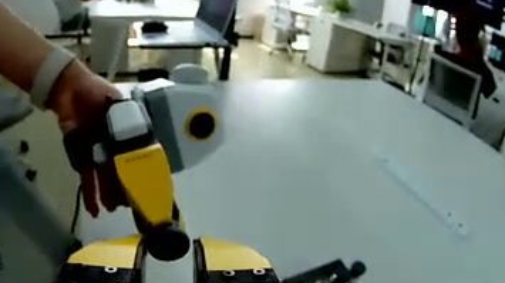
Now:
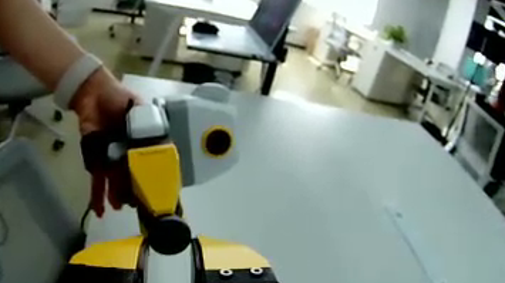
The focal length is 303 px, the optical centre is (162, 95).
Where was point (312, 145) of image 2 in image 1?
[284, 115]
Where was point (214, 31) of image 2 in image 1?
[163, 29]
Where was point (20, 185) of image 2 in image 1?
[4, 198]
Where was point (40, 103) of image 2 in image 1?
[5, 135]
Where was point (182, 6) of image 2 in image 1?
[127, 15]
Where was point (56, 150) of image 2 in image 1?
[29, 178]
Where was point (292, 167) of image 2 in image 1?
[271, 137]
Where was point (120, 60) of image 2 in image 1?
hidden
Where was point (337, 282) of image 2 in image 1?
[349, 232]
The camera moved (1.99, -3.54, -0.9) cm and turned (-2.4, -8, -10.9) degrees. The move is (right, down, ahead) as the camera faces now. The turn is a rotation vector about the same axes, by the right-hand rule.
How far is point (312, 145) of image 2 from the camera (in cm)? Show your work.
Match in image 1: (284, 115)
Lens distortion: too large to triangulate
Depth ≈ 66.1 cm
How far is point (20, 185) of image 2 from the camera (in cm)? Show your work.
Match in image 1: (4, 198)
Lens distortion: too large to triangulate
Depth ≈ 28.7 cm
